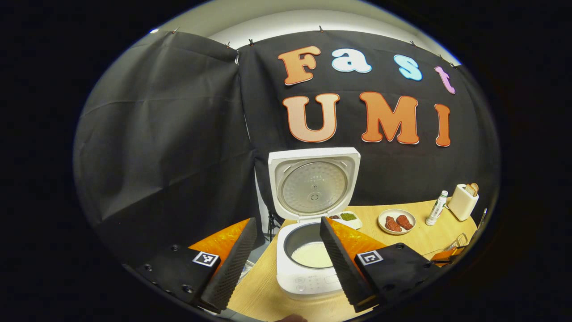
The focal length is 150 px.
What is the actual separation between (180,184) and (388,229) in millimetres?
892

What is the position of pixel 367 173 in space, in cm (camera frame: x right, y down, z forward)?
(44.6, 7.0, 67.9)

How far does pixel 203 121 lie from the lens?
1.922ft

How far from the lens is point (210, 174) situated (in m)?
0.64

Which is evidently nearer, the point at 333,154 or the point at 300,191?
the point at 333,154

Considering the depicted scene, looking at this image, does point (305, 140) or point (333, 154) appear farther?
point (305, 140)

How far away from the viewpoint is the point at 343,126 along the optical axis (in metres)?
0.68

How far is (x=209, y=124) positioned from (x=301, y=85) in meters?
0.56

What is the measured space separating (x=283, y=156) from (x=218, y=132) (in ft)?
1.73

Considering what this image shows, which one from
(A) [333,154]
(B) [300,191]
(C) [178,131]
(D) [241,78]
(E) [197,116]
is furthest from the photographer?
(D) [241,78]

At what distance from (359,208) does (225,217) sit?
744 mm

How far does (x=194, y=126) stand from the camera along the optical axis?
53.4 cm

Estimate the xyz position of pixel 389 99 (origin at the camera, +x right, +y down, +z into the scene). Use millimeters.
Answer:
(529, -361, 514)

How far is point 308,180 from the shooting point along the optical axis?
366 millimetres

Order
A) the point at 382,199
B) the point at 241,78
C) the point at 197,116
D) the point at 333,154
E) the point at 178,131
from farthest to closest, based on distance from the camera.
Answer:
the point at 241,78 → the point at 382,199 → the point at 197,116 → the point at 178,131 → the point at 333,154

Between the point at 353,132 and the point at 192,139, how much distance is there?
2.544 ft

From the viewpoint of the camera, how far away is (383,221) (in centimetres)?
48.7

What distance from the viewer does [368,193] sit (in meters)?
0.70

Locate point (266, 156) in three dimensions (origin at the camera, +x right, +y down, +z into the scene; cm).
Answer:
(-12.6, -4.7, 97.2)

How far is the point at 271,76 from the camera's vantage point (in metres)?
0.78

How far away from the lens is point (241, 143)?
885 mm

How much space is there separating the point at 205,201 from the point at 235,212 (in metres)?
0.26

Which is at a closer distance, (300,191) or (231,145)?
(300,191)
